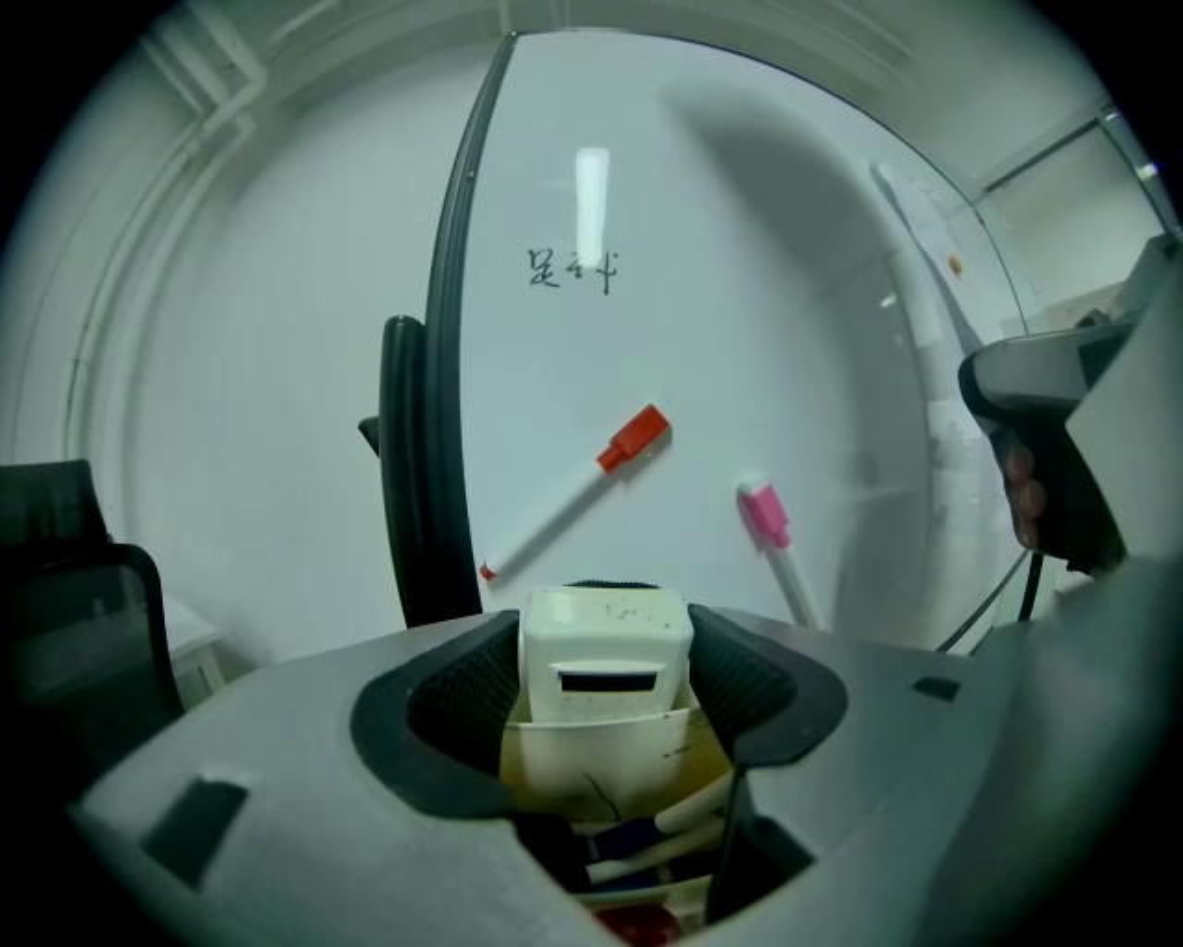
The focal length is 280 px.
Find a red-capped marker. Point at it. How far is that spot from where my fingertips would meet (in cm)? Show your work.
Where the fingertips would meet: pixel (615, 602), depth ≈ 11.0 cm
Red-capped marker: pixel (631, 442), depth ≈ 12.1 cm
Forward = object depth − fingertip depth = 12.1 − 11.0 = 1.1 cm
Right of the fingertips ≈ 0.7 cm
Down from the fingertips ≈ -6.7 cm
Straight-line distance = √(forward² + right² + down²) = √(1.1² + 0.7² + (-6.7)²) = 6.8 cm
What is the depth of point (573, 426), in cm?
12.9
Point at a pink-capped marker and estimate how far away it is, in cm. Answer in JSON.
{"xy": [758, 494], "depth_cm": 12.8}
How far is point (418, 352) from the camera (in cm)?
11.8
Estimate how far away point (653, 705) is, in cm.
6.8
